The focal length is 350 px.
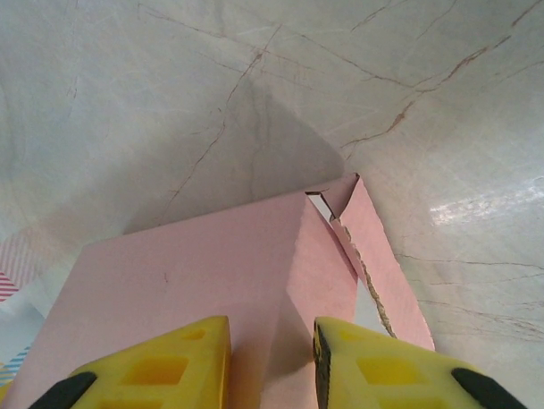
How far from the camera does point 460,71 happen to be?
0.319 ft

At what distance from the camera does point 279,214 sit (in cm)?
12.9

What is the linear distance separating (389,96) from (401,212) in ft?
0.143

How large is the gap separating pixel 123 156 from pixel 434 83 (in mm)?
168

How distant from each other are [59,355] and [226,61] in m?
0.162

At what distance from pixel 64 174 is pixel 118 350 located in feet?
0.549

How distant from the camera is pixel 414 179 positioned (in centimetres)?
12.1

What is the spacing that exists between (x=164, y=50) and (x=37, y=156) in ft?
0.583

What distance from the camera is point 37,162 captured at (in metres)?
0.267

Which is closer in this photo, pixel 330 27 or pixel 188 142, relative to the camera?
pixel 330 27

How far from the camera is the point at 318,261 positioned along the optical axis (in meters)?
0.119

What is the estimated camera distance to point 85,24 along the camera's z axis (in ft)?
0.528

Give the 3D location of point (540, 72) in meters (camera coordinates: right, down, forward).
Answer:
(0.068, -0.033, 0.089)

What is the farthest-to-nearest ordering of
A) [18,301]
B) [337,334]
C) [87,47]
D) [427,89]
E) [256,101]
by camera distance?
[18,301] > [87,47] > [256,101] > [427,89] > [337,334]

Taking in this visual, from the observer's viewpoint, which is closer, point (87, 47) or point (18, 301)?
point (87, 47)

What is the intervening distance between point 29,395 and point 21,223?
25.4 centimetres

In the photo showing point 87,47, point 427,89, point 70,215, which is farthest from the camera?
point 70,215

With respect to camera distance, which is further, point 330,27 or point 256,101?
point 256,101

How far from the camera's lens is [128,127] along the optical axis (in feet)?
0.610

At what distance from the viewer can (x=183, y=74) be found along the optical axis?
0.483 feet

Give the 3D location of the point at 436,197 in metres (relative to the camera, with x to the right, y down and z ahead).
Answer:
(0.056, -0.002, 0.121)

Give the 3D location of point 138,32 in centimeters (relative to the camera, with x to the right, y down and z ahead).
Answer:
(-5.7, -7.3, 14.7)

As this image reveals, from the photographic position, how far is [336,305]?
120 millimetres
